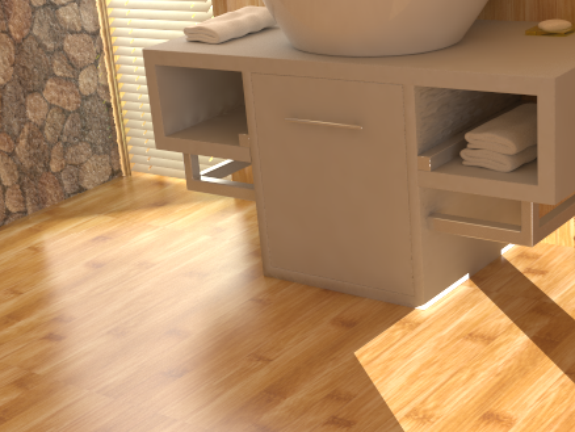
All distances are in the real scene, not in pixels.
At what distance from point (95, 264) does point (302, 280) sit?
0.63 meters

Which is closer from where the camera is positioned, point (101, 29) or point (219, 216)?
point (219, 216)

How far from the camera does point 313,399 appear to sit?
7.71 feet

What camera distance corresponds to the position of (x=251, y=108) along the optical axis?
9.31ft

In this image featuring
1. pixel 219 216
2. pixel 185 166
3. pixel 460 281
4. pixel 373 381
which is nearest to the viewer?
pixel 373 381

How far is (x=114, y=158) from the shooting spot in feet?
12.7

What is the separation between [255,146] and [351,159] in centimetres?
29

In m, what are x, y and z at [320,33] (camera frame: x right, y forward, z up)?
(0.08, 2.67, 0.41)

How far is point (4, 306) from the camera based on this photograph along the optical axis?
2959 mm

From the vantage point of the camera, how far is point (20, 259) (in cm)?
327

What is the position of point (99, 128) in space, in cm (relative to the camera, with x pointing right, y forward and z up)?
(-61, 379, 28)

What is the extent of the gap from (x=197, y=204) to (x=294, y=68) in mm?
970

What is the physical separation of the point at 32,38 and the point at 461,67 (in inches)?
61.3

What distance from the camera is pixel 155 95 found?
9.92ft

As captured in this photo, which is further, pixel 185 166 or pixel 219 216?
pixel 219 216

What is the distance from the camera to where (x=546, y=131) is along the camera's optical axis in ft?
7.78

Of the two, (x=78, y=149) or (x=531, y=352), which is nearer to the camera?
(x=531, y=352)

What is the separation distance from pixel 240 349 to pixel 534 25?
1.04 m

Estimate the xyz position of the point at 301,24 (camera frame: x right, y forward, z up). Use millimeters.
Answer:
(31, 2688, 435)

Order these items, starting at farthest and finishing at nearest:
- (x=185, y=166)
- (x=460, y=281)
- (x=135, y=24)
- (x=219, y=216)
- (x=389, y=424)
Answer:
(x=135, y=24) → (x=219, y=216) → (x=185, y=166) → (x=460, y=281) → (x=389, y=424)

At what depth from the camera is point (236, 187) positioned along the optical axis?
2.99 metres

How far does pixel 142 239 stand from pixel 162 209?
256 mm

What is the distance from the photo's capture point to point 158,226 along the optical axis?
3.43 meters
